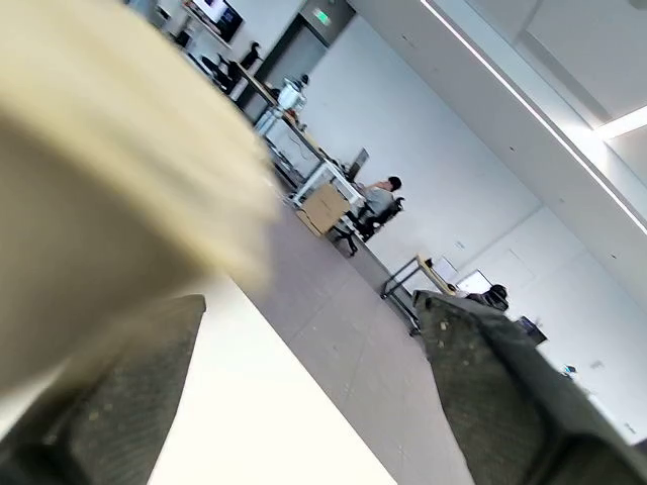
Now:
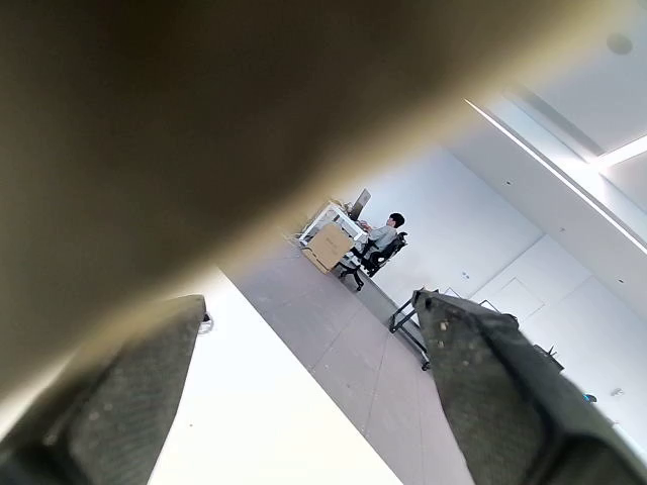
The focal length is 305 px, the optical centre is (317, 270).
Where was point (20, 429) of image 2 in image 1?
on the gripper
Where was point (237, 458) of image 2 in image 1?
hidden
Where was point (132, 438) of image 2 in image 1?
on the gripper
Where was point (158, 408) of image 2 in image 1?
on the gripper
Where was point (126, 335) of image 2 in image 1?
on the gripper
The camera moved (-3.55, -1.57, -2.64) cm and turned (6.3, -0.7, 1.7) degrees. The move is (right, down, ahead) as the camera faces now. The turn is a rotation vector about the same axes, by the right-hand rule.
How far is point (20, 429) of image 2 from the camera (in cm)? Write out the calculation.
Same point in image 1: it moves with the camera, so can't triangulate
Depth ≈ 4.9 cm
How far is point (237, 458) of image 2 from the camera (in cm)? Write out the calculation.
Same point in image 1: hidden, so can't triangulate
Depth ≈ 26.1 cm
